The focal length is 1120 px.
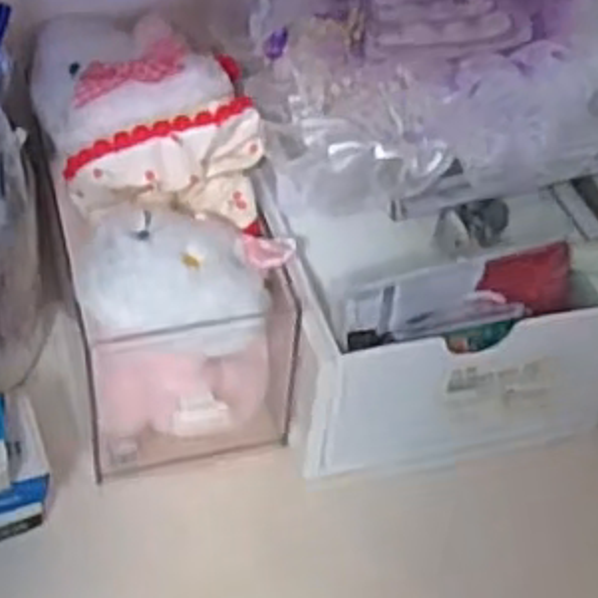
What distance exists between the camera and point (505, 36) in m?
0.403

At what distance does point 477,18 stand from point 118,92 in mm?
137

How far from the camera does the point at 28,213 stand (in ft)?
1.358

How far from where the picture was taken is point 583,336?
0.402 metres

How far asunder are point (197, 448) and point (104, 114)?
0.406 ft

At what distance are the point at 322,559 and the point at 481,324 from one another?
0.098 m

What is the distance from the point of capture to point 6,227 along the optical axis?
410mm

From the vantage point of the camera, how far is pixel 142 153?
391mm

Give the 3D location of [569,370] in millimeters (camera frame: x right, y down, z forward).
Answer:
(97, 25, 410)

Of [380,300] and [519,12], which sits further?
[519,12]

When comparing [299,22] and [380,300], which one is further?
[299,22]

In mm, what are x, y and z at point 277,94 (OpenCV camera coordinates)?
(-8, -76, 413)

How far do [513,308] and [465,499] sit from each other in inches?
2.73

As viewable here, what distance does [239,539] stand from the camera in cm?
39.9

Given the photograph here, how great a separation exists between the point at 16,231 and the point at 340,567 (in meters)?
0.167

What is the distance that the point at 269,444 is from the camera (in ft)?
1.374

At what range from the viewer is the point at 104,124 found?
1.284 feet

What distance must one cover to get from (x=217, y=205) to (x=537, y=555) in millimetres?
166

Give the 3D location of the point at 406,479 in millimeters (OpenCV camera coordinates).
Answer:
(38, 64, 407)

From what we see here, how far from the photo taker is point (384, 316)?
1.237 ft

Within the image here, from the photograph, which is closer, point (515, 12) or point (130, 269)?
point (130, 269)
